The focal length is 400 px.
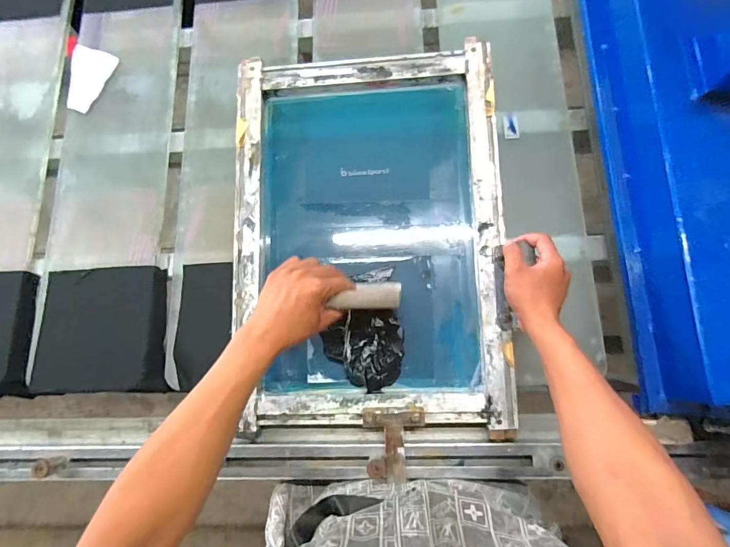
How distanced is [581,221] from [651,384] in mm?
247

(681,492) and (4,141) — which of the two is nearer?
(681,492)

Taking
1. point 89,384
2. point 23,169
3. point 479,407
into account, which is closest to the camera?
point 479,407

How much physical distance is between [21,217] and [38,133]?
0.158 meters

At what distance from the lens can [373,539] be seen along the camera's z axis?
344 mm

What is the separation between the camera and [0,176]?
0.699 m

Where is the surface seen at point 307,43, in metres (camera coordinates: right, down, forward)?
(-0.104, -0.416, 0.726)

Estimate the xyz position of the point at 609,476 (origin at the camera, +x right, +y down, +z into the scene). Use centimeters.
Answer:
(20.9, 17.4, 34.3)

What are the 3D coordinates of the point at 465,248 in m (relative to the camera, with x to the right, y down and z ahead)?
(0.150, -0.038, 0.597)

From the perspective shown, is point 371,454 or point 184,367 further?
point 184,367

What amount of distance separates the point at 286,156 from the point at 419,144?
21.0 centimetres

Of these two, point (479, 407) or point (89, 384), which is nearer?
point (479, 407)

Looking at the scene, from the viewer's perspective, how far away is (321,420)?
56.1cm

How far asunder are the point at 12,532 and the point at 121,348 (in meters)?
1.106

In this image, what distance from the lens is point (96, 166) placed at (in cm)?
69.9

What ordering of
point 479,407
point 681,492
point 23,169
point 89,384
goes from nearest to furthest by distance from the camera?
point 681,492, point 479,407, point 89,384, point 23,169

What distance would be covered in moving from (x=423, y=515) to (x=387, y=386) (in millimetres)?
218

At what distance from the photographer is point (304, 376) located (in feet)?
1.960

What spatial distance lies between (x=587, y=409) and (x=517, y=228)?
0.335 meters

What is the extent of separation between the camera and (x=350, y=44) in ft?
2.348

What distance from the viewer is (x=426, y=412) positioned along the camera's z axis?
21.41 inches

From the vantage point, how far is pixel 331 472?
54.5 centimetres

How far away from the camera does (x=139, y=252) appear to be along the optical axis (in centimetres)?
66.3
